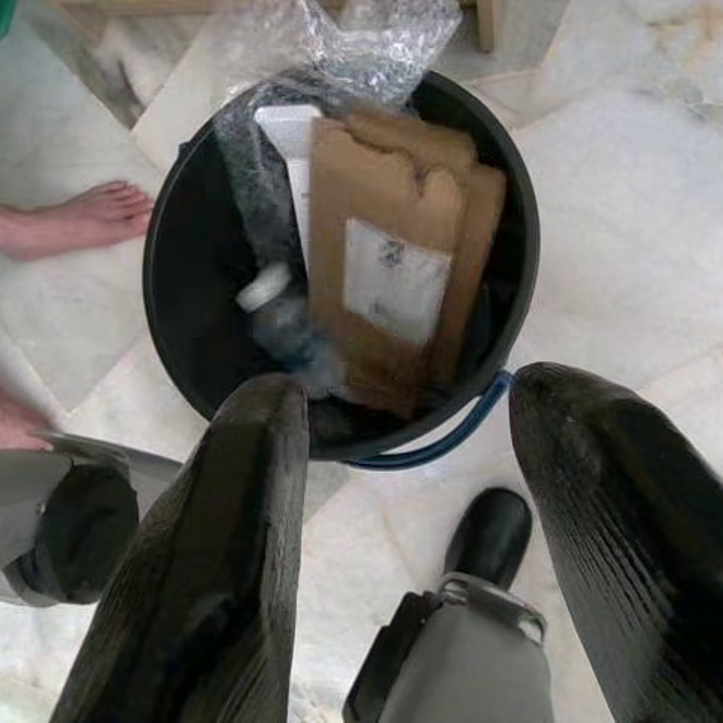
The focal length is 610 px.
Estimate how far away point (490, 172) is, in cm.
41.5
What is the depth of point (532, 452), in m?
0.093
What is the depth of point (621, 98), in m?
0.651
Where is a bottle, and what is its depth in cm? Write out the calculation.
Position in the image: (283, 330)
Opposite edges: (256, 279), (325, 395)
Size in pixels = sqrt((325 - 256)**2 + (395 - 279)**2) = 135 px
Real size ~ 13.0 cm
Depth = focal length * real size / size in pixels = 610 * 13.0 / 135 = 58.7 cm
